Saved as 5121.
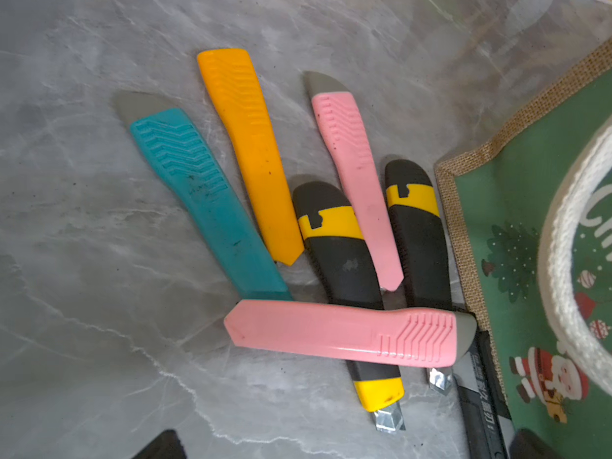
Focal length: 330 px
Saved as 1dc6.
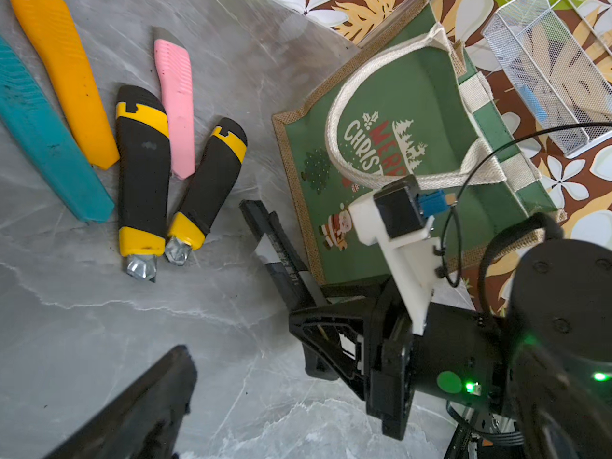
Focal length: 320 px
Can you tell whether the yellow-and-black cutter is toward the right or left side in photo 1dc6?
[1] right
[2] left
[2] left
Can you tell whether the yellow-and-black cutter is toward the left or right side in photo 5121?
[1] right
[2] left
[1] right
